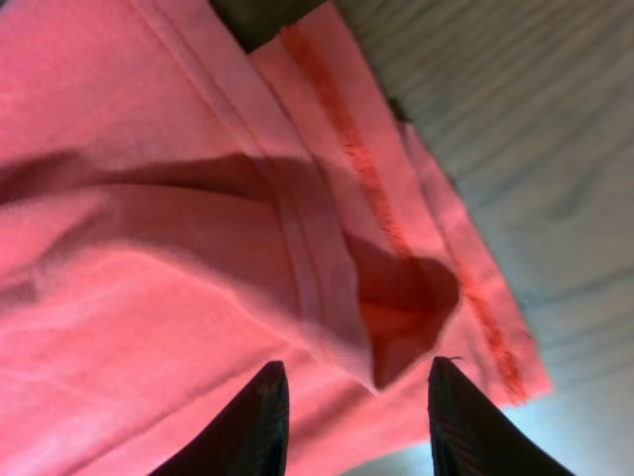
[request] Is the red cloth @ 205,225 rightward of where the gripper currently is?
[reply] No.
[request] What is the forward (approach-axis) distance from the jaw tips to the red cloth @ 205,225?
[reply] 6.7cm.
